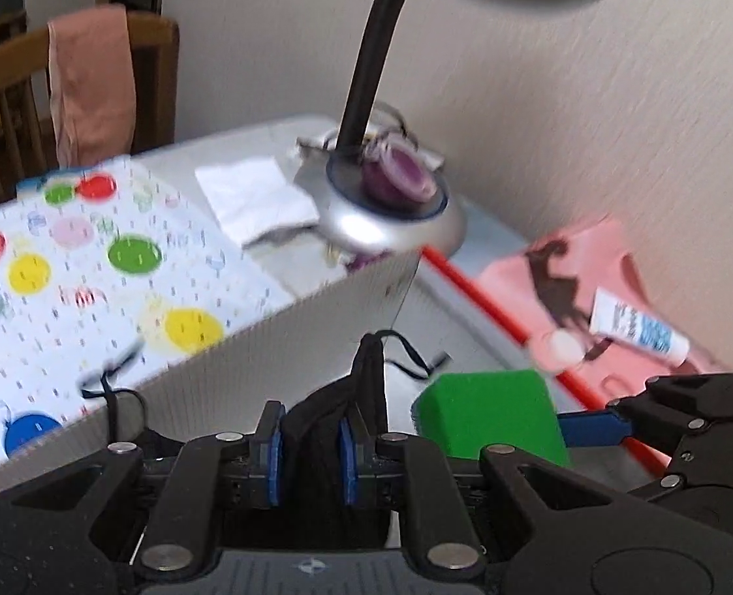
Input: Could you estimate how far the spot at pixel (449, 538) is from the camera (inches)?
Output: 2.5
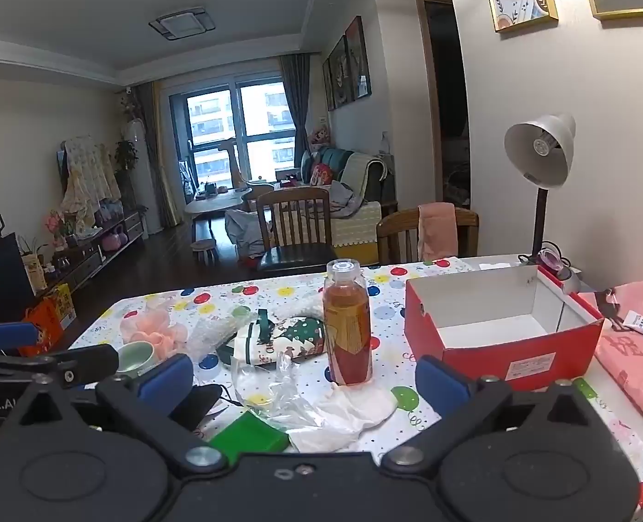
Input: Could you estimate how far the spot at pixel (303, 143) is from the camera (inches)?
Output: 182.6
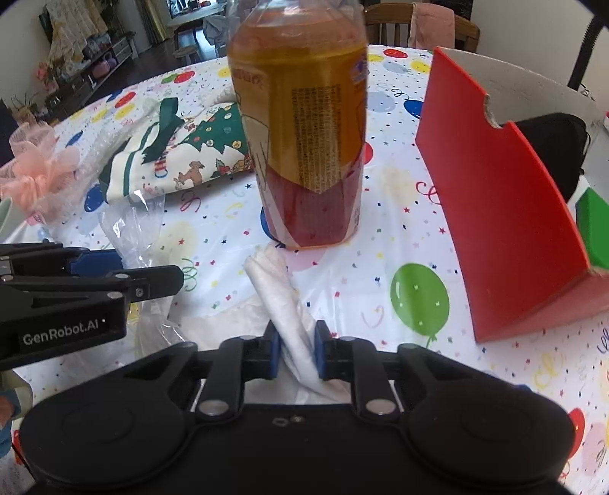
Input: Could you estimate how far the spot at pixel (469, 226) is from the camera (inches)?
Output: 6.4
